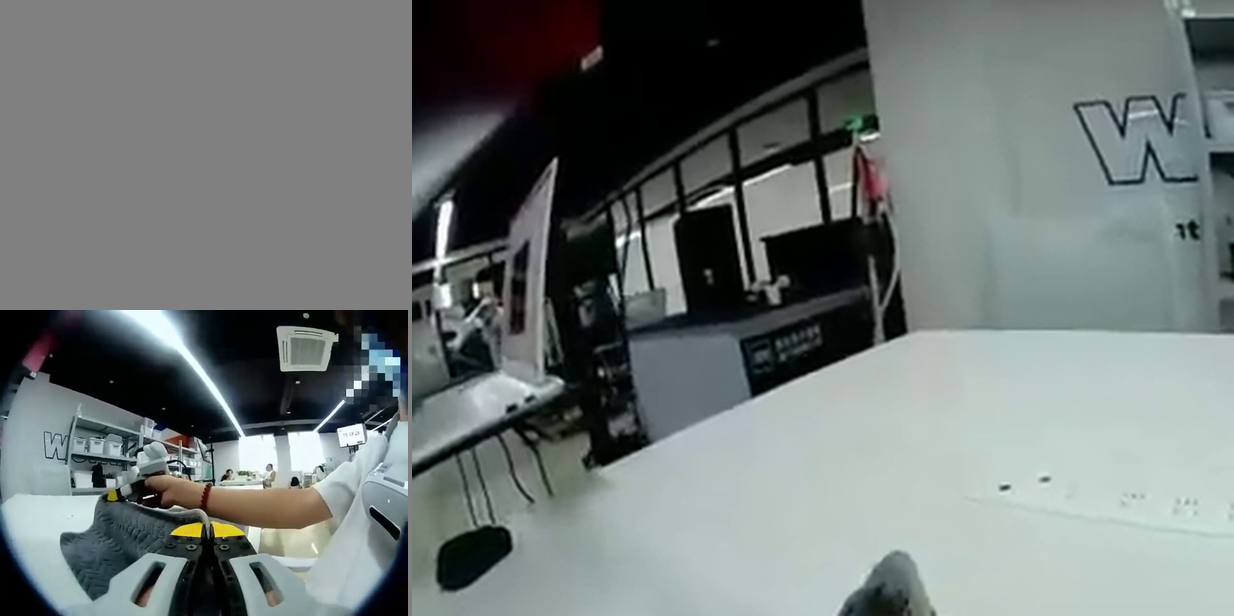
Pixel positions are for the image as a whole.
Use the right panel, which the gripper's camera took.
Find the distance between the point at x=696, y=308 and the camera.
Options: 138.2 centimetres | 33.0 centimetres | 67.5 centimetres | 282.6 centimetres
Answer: 282.6 centimetres
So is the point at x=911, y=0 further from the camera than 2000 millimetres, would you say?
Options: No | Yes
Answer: Yes
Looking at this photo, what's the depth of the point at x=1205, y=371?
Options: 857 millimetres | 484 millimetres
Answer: 484 millimetres
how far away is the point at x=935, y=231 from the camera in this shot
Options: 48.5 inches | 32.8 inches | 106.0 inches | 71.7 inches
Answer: 106.0 inches
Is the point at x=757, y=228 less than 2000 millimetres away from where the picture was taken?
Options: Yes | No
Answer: No
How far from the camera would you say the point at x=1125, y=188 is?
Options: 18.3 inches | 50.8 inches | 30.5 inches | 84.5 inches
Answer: 84.5 inches
